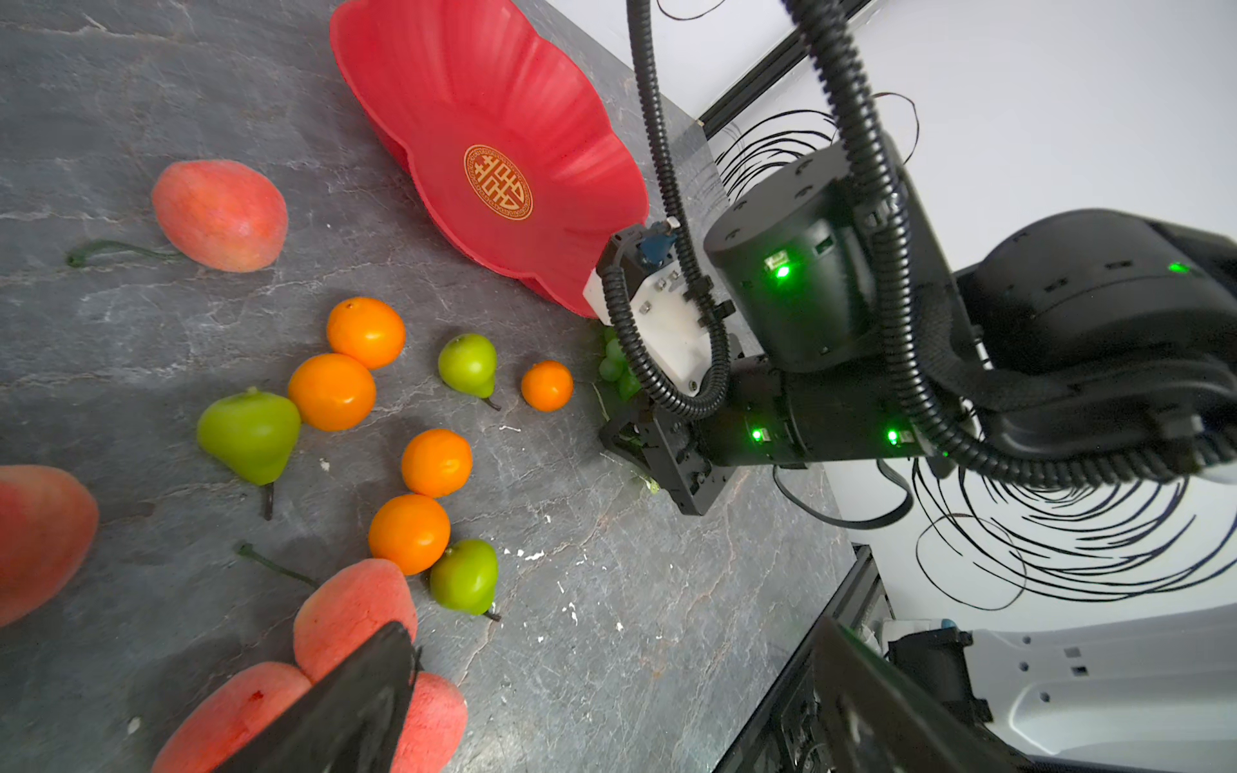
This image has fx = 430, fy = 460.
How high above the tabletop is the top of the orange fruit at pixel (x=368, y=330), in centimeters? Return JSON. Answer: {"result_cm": 2.9}
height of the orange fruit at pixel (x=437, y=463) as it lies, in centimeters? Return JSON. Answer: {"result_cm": 2.9}
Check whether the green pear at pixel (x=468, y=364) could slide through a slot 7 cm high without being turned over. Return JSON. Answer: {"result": true}
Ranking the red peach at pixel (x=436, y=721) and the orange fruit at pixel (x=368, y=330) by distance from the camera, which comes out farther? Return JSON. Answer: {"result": "orange fruit"}
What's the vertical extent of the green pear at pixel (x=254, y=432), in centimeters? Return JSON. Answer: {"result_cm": 2.8}
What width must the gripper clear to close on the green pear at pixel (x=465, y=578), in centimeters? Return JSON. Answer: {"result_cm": 3.0}
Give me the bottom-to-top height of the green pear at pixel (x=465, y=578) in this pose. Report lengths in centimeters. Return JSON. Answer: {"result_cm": 2.9}
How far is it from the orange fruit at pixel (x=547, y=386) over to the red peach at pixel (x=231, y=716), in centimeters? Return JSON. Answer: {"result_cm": 18.6}
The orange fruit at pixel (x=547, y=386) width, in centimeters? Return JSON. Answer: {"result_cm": 3.2}
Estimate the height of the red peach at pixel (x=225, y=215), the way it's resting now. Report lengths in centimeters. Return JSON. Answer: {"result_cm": 4.0}
